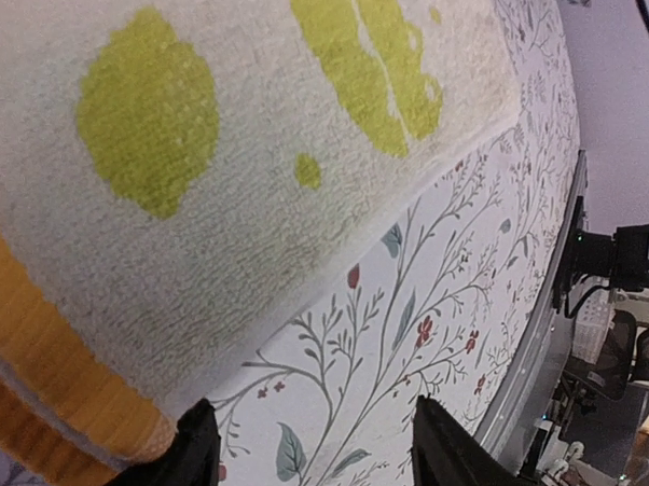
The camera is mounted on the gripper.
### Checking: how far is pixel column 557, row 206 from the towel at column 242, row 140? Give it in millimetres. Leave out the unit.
414

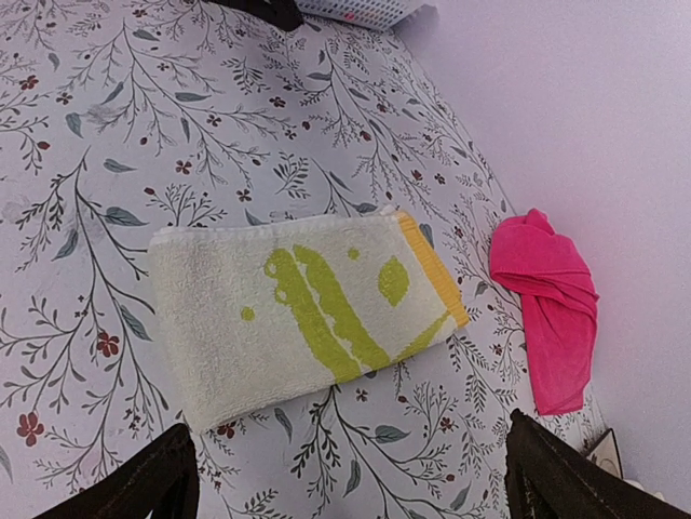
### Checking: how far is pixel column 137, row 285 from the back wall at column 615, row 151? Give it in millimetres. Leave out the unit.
525

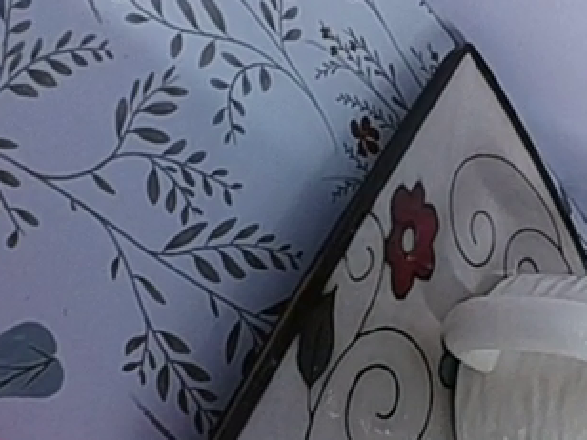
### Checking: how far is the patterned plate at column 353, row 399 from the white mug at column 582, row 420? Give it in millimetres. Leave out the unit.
78

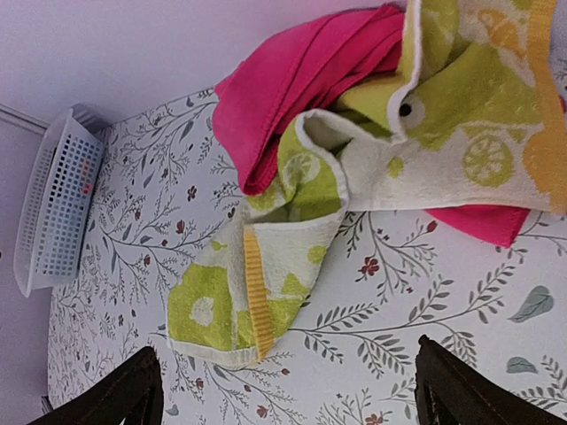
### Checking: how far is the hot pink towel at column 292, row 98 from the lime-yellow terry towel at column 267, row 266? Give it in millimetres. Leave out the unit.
120

